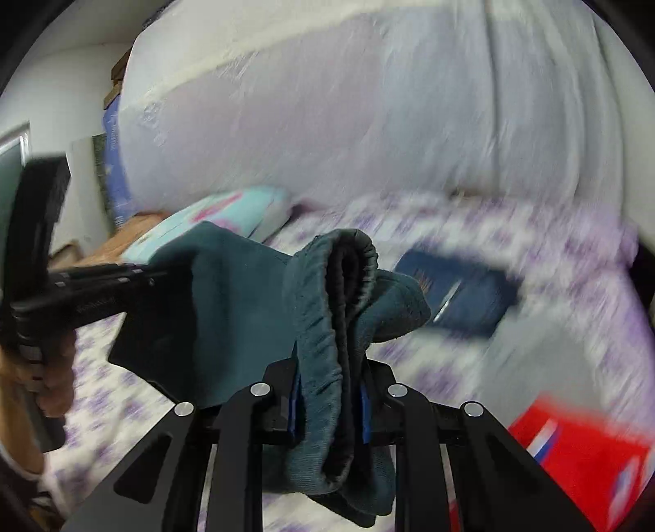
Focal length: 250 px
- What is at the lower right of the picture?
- It is a bright red item that looks like fabric, with white and blue markings.
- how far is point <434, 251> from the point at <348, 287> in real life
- approx 16.3 in
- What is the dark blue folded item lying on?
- It is lying on the purple and white floral bedding.
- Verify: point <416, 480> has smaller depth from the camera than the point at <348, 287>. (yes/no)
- yes
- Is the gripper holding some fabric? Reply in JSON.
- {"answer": true}
